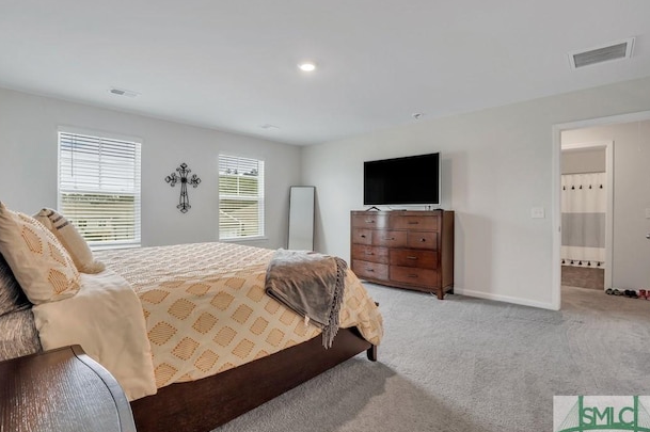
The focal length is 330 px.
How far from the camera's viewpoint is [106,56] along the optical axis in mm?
2643

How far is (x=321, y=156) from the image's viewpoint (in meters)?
5.97

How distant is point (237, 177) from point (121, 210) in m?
1.78

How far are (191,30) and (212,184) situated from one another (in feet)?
9.69

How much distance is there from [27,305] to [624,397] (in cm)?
301

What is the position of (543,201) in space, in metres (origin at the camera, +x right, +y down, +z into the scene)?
(2.44, -0.17, 3.69)

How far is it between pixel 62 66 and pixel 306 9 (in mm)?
2312

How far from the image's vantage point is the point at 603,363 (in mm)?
2347

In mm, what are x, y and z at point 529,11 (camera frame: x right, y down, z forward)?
(1298, -1299, 2087)

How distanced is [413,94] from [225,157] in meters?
3.05

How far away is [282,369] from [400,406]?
2.27 ft

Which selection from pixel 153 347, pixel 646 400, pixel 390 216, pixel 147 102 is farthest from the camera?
pixel 390 216

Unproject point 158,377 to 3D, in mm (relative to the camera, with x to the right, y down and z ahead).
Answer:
(-711, 688, 1395)

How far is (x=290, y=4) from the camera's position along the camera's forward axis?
2.01 m

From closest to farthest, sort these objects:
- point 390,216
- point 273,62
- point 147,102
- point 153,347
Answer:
point 153,347 → point 273,62 → point 147,102 → point 390,216

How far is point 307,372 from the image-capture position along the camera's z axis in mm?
1998

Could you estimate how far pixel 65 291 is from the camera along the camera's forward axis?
4.22ft

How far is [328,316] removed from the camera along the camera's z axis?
2.02 m

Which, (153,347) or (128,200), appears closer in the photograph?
(153,347)

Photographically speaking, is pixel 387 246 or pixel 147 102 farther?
pixel 387 246

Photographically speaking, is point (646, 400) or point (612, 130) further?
point (612, 130)

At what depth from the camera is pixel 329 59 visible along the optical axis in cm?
272

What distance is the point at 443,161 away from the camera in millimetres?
4484
